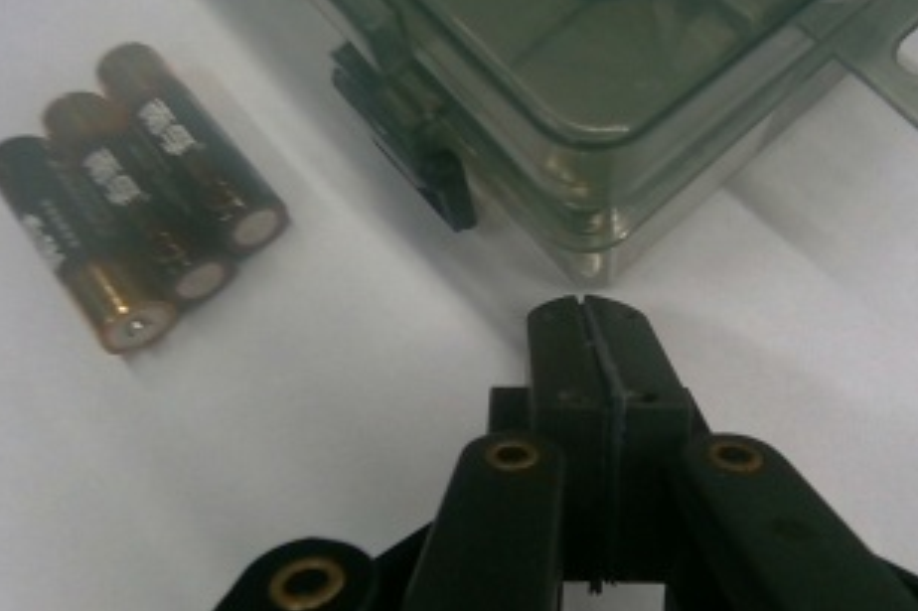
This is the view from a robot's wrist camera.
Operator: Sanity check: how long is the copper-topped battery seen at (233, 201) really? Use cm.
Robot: About 5.1 centimeters
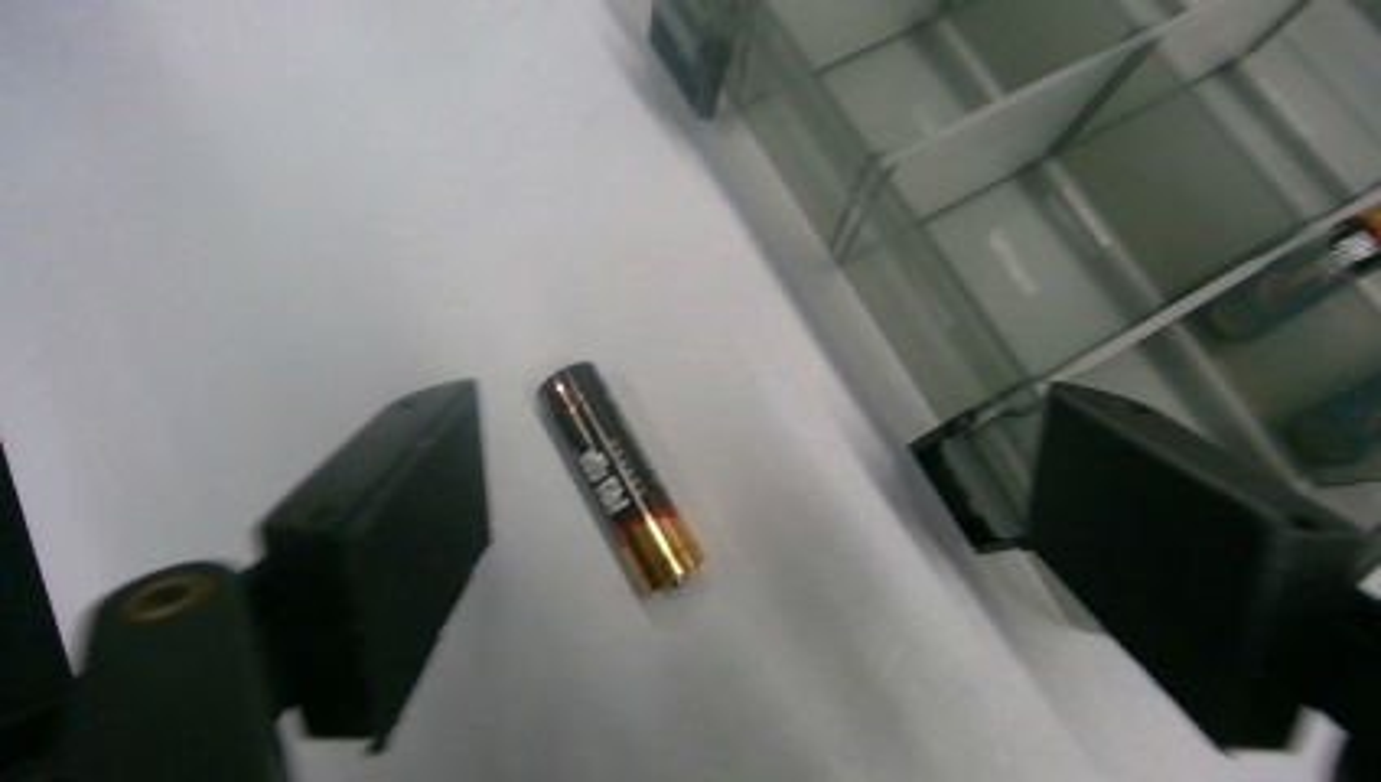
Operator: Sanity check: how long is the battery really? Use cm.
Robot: About 5.0 centimeters
